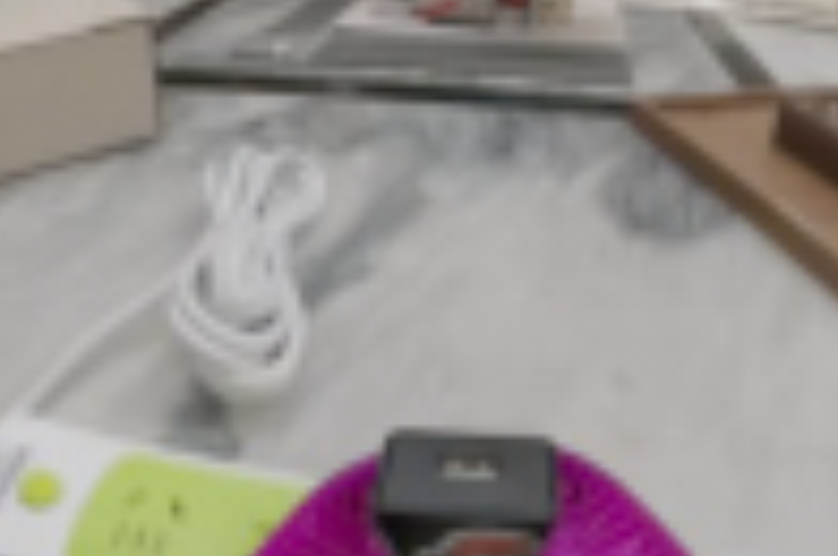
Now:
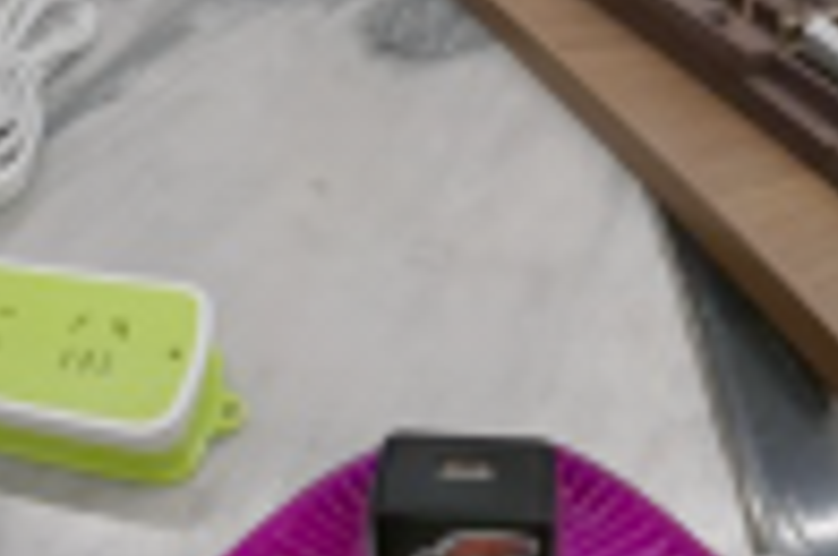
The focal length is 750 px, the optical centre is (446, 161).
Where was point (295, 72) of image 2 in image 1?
[553, 251]
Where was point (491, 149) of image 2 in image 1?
[770, 333]
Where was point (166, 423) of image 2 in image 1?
out of view
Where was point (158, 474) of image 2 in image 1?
out of view
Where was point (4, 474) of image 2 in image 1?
out of view
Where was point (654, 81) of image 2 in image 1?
out of view
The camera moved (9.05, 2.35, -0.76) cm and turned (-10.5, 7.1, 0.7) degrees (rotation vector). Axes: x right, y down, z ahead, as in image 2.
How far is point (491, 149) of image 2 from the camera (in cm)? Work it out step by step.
Match in image 1: (770, 333)
Lens distortion: too large to triangulate
Estimated depth ≈ 35.9 cm
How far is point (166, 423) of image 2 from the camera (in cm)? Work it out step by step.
Match in image 1: out of view, so can't triangulate
Estimated depth ≈ 18.7 cm
